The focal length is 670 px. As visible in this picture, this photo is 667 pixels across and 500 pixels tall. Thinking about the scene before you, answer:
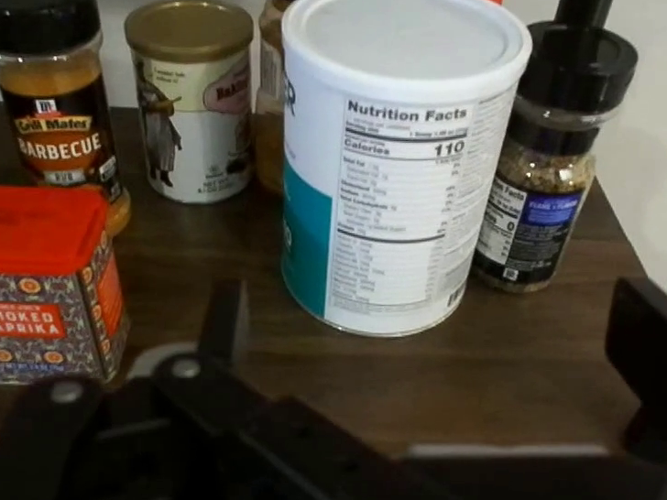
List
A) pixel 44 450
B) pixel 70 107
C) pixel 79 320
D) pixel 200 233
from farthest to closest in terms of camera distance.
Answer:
pixel 200 233
pixel 70 107
pixel 79 320
pixel 44 450

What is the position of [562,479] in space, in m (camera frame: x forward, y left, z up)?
(0.093, -0.031, -0.031)

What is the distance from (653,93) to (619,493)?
0.600 meters

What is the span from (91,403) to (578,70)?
9.84 inches

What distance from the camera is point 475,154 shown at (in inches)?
10.87

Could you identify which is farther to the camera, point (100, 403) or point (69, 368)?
point (69, 368)

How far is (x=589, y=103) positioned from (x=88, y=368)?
24.6cm

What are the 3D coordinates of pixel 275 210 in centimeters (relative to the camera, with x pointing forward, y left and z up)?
(41.1, 3.6, 2.5)

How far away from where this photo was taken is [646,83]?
603 millimetres

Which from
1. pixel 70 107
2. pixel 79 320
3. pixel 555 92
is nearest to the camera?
pixel 79 320

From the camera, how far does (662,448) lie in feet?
0.947

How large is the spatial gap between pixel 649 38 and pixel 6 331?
54.3 cm

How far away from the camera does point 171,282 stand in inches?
14.16

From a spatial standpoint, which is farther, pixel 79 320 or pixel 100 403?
pixel 79 320

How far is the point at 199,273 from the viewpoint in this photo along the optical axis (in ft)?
1.200

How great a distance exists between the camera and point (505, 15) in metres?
0.295

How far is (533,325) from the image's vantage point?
1.163 feet

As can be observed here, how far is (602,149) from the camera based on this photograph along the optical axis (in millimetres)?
649

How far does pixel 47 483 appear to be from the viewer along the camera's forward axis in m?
0.086

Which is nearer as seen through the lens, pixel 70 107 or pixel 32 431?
pixel 32 431

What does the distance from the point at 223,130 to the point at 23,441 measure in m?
0.302

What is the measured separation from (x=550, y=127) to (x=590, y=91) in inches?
0.95

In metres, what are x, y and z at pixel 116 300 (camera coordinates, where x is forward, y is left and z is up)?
(0.305, 0.100, -0.023)
